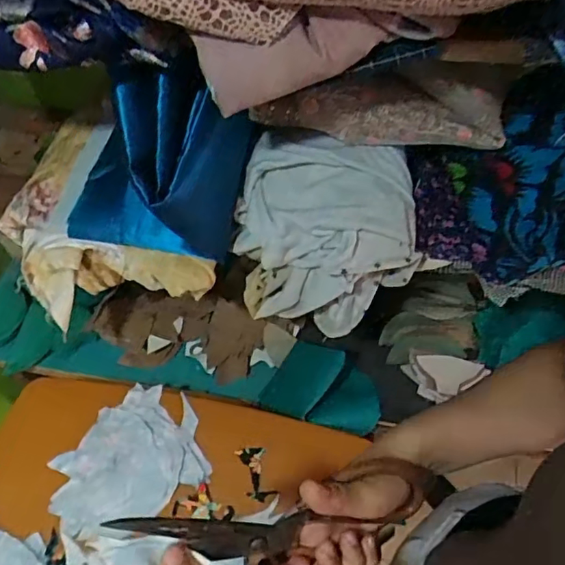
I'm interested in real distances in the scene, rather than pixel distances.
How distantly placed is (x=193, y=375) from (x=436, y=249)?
0.421 m

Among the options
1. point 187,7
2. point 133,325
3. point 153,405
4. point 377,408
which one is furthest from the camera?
point 133,325

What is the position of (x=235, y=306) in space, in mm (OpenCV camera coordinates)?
(-72, 37, 823)

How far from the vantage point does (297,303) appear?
0.586 meters

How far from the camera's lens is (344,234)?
1.686 feet

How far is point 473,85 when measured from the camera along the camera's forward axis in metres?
0.484

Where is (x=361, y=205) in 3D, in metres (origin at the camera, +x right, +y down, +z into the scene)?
(0.076, -0.074, 0.515)

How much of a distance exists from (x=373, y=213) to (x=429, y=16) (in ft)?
0.605

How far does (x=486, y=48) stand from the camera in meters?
0.414

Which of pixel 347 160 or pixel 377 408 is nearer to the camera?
pixel 347 160

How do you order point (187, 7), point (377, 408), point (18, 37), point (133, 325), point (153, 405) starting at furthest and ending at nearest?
point (133, 325), point (377, 408), point (153, 405), point (18, 37), point (187, 7)

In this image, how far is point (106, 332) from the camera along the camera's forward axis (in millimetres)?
825

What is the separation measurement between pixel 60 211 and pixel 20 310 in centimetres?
35.5

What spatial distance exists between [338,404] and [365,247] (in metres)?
0.286

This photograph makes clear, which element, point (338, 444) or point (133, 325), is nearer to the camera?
point (338, 444)

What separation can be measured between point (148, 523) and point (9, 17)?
37.9 cm

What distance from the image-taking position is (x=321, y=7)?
38.0 cm

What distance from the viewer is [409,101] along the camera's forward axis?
20.10 inches

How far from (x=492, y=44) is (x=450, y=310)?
16.11 inches

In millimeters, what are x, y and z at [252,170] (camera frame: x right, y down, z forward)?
(-32, -118, 564)

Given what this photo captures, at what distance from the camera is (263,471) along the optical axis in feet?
1.999

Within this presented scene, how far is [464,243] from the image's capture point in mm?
536

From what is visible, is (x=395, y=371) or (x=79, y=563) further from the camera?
(x=395, y=371)
